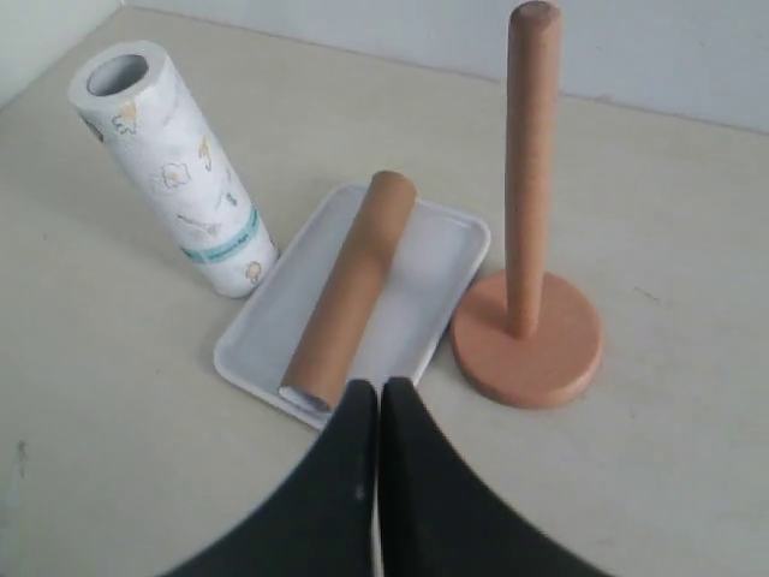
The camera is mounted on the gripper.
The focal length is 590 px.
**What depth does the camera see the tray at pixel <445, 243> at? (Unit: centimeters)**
61.3 centimeters

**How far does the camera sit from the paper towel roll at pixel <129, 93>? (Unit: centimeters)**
43.6 centimeters

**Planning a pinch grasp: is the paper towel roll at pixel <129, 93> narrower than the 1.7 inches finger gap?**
no

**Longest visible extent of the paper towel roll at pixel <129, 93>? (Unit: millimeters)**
247 millimeters

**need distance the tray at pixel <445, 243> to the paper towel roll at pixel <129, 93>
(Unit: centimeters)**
32.3 centimeters

